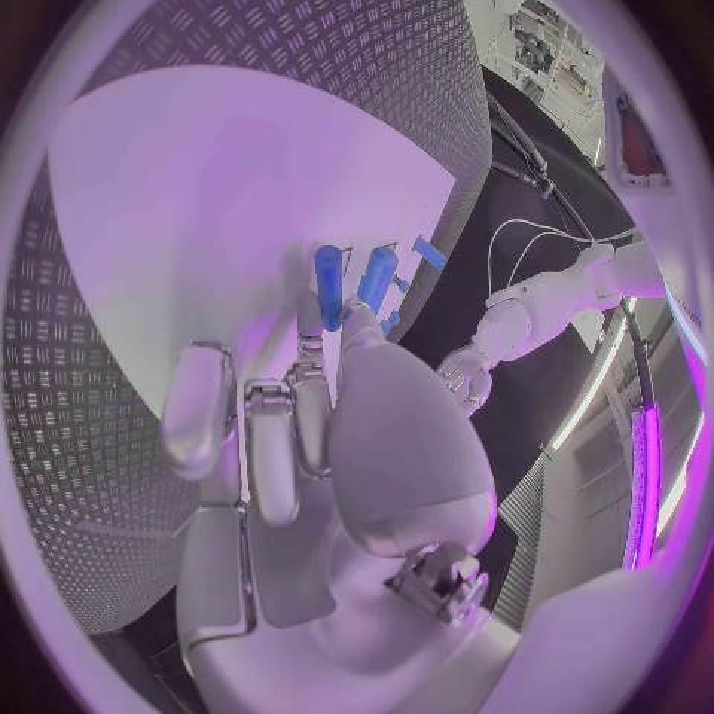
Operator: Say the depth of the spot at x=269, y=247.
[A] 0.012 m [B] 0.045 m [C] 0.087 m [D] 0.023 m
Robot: [C]
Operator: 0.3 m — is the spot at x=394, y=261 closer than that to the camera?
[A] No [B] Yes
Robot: [B]
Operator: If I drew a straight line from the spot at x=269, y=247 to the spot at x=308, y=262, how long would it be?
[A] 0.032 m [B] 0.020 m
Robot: [A]
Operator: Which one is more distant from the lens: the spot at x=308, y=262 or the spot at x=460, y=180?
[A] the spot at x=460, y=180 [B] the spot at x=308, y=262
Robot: [A]
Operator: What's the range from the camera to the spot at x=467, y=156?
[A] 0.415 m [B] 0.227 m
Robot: [B]
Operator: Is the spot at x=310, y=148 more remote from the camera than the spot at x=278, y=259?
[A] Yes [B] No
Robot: [B]
